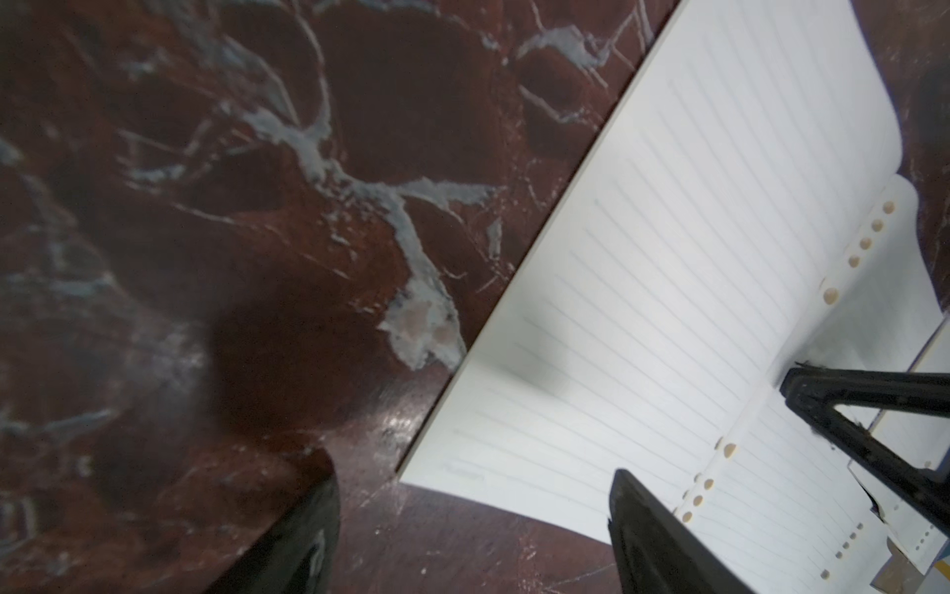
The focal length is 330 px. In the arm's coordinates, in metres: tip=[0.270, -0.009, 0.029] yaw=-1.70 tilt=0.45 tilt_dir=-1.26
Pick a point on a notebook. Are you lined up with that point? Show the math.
Notebook: pixel (724, 256)
Where the gripper would land: (457, 450)
Gap right in the image: about 0.113 m
Gap up in the image: about 0.052 m
Image right, in the arm's axes = (cos(yaw), sin(yaw)) = (cos(-1.70), sin(-1.70)) = (-0.129, -0.992)
Image up, in the arm's axes = (-sin(yaw), cos(yaw)) = (0.992, -0.129)
Move = gap right * image right + gap up * image up = 0.113 * (-0.129, -0.992) + 0.052 * (0.992, -0.129) = (0.037, -0.119) m
Goal = tip + move = (0.270, -0.009) + (0.037, -0.119) = (0.307, -0.128) m
Length of the move = sqrt(0.037^2 + (-0.119)^2) = 0.125 m
Lined up (within 0.02 m)? 0.125 >= 0.02, so no
